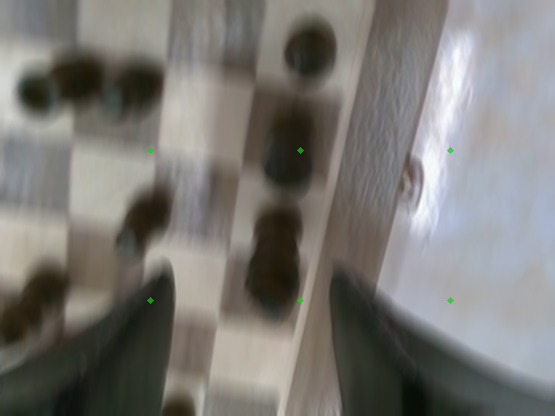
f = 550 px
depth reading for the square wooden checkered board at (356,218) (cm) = 19.4
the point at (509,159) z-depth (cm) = 20.9
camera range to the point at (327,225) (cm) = 19.5
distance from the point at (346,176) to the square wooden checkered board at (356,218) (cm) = 1.7
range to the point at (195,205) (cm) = 19.5
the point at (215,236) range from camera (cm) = 19.9
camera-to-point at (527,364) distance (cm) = 23.9
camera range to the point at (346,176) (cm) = 18.9
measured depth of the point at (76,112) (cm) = 18.5
